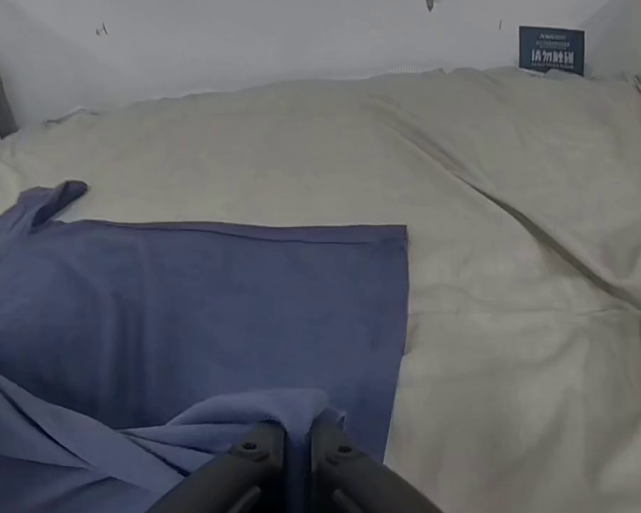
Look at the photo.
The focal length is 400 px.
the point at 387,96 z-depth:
26.4 in
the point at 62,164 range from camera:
26.5 in
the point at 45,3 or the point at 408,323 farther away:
the point at 45,3
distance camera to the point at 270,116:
26.4 in
